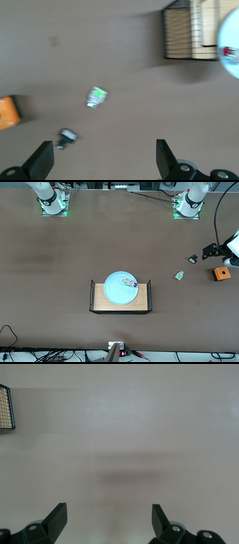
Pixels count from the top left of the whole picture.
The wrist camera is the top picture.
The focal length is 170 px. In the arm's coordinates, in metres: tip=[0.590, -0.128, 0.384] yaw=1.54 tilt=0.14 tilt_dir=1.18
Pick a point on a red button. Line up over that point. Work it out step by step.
Red button: at (237, 53)
Going straight down, the gripper lands at: (96, 80)
Gap right in the picture ≈ 0.319 m
Gap up in the picture ≈ 0.080 m
Picture right, in the arm's axes = (cos(yaw), sin(yaw)) = (cos(1.54), sin(1.54)) = (0.031, 1.000)
Picture up, in the arm's axes = (-sin(yaw), cos(yaw)) = (-1.000, 0.031)
Move = gap right * picture right + gap up * picture up = 0.319 * (0.031, 1.000) + 0.080 * (-1.000, 0.031) = (-0.070, 0.321) m
New position = tip + move = (0.590, -0.128) + (-0.070, 0.321) = (0.520, 0.193) m
Length of the move = sqrt((-0.070)^2 + 0.321^2) = 0.329 m
Lined up before the move (within 0.02 m)? 0.329 >= 0.02, so no
